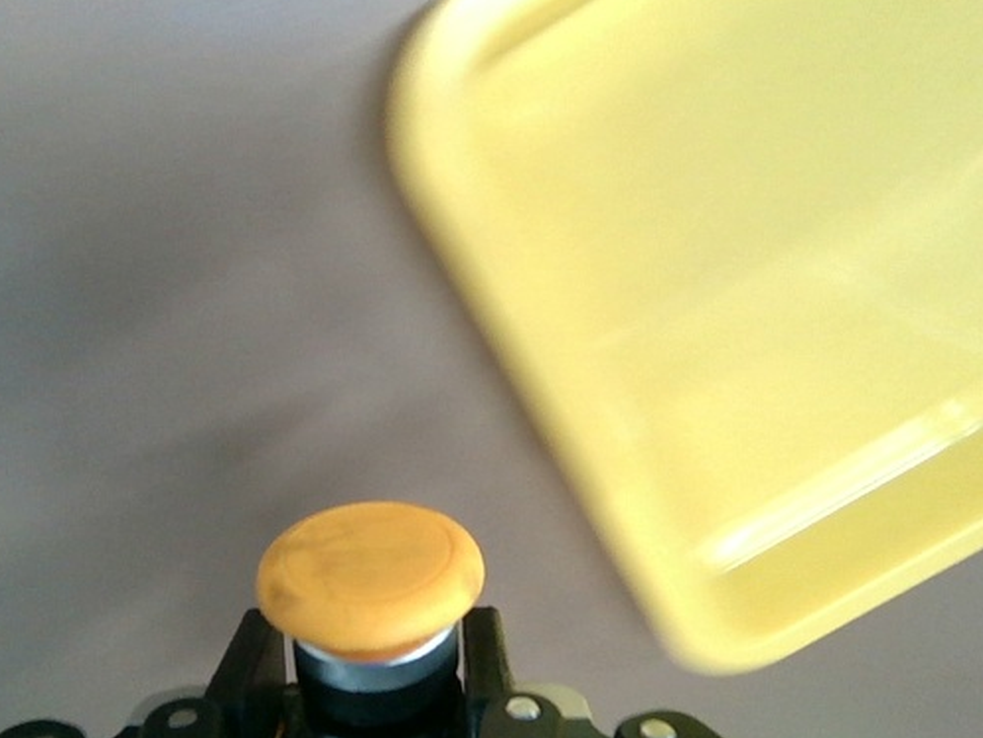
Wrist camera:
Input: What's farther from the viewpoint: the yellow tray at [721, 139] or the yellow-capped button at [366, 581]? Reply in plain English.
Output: The yellow tray is deeper.
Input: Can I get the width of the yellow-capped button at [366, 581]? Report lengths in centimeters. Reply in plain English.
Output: Probably around 3.9 centimeters.
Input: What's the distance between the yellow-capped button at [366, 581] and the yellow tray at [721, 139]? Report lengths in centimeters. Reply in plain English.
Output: That's roughly 17.5 centimeters.
